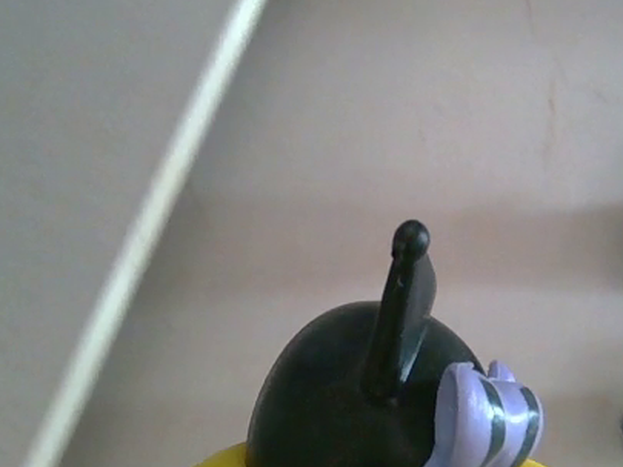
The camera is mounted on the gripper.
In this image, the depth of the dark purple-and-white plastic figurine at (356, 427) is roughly 7 cm.
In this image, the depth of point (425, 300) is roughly 8 cm.
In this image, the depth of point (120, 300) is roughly 20 cm.
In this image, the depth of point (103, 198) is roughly 19 cm.
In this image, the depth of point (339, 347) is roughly 8 cm.
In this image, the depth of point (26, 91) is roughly 21 cm.
